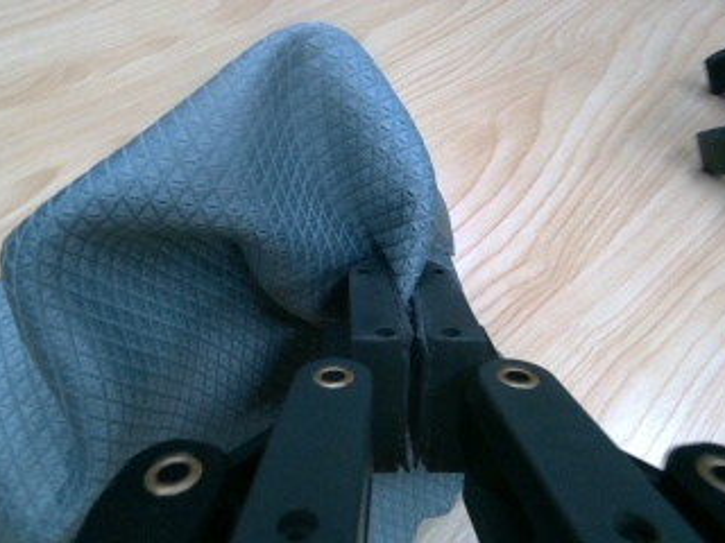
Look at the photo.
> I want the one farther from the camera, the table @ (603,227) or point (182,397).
The table @ (603,227).
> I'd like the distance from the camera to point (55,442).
Approx. 11.9 cm.
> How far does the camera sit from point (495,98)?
Approx. 27.0 cm.
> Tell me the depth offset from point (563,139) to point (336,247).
Approx. -14.7 cm.
